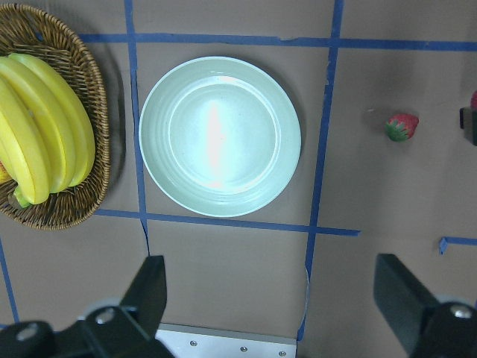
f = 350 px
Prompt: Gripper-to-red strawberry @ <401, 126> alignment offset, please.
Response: 15.7cm to the right and 4.7cm up

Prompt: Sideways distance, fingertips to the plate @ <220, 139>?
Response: 4.7cm to the left

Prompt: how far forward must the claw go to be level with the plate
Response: about 28.9cm

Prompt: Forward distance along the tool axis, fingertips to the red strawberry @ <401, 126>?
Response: about 24.6cm

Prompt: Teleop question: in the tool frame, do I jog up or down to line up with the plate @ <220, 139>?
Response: up

